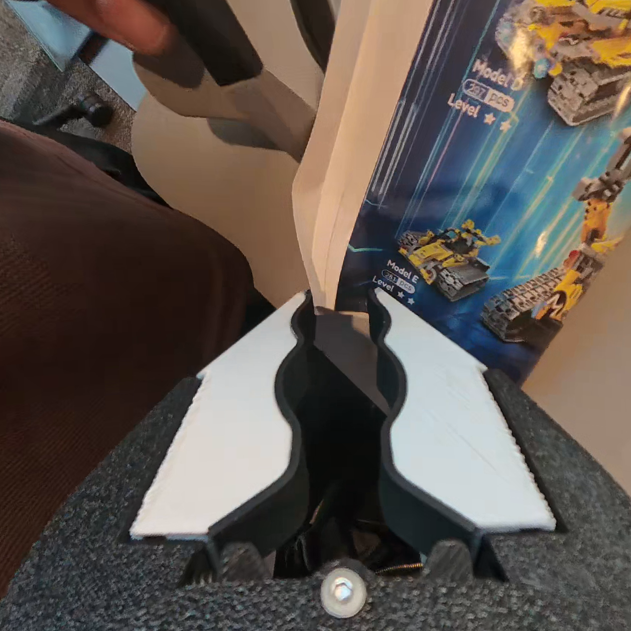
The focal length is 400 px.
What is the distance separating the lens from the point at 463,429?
7.8 cm

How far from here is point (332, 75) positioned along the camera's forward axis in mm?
119

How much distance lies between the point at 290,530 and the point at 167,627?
28 mm

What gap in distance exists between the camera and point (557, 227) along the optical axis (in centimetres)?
11.0

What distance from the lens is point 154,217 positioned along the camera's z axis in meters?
0.187

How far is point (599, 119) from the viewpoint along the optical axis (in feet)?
0.313

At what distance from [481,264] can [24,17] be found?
0.331 metres

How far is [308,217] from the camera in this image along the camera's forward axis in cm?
13.9

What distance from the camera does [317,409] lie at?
264 millimetres

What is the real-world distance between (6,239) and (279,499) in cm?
12.8

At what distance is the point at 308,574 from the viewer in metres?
0.375

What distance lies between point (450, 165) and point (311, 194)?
0.152 feet

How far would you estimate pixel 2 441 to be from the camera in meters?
0.126

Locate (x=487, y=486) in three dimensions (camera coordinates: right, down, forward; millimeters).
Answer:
(30, 30, 66)

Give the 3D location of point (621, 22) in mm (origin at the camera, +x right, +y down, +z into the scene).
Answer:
(68, -64, 86)

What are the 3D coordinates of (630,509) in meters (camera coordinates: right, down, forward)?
(0.052, 0.032, 0.061)

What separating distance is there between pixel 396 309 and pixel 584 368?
94 millimetres

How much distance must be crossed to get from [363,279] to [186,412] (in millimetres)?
79
